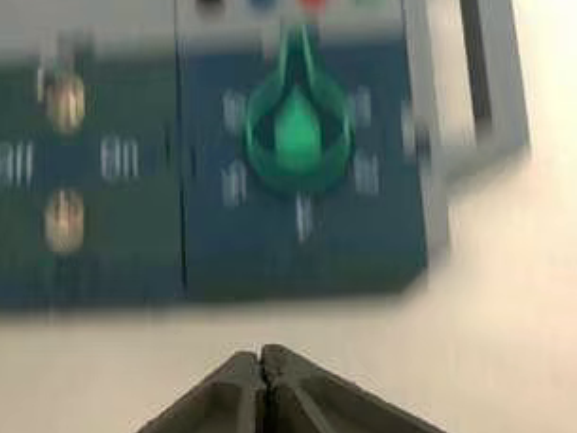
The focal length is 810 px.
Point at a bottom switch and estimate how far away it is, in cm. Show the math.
Position in the image: (65, 222)
Opposite edges: (64, 190), (64, 254)
Size in the image = 254 - 190 = 64 px
True size ~ 2.7 cm
Distance from the camera = focal length * true size / size in the image = 810 * 2.7 / 64 = 34.2 cm
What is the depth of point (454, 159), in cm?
33.5
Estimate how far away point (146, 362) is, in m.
0.41
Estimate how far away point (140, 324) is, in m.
0.41
